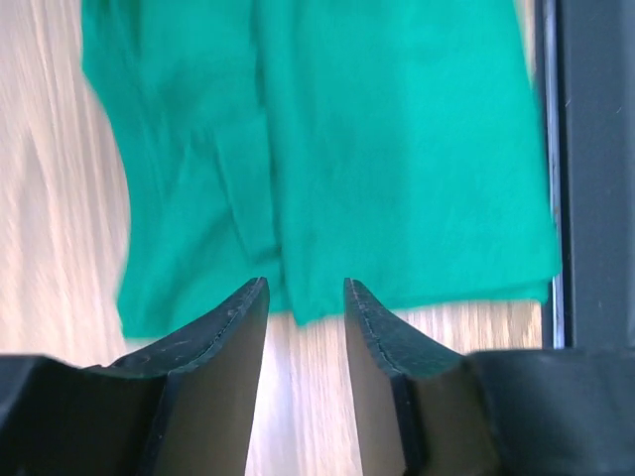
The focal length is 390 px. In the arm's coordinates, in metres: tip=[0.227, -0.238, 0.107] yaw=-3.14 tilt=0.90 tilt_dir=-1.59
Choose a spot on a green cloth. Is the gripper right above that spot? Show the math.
Green cloth: at (312, 144)
Going straight down, the gripper lands at: (306, 273)
Gap right in the image: about 0.003 m
Gap up in the image: about 0.074 m
Image right, in the arm's axes = (cos(yaw), sin(yaw)) = (cos(-3.14), sin(-3.14)) = (-1.000, -0.002)
Image up, in the arm's axes = (-sin(yaw), cos(yaw)) = (0.002, -1.000)
Move = gap right * image right + gap up * image up = 0.003 * (-1.000, -0.002) + 0.074 * (0.002, -1.000) = (-0.003, -0.074) m
New position = tip + move = (0.227, -0.238) + (-0.003, -0.074) = (0.224, -0.312) m
Length of the move = sqrt((-0.003)^2 + (-0.074)^2) = 0.074 m
Lined up (within 0.02 m)? 0.074 >= 0.02, so no
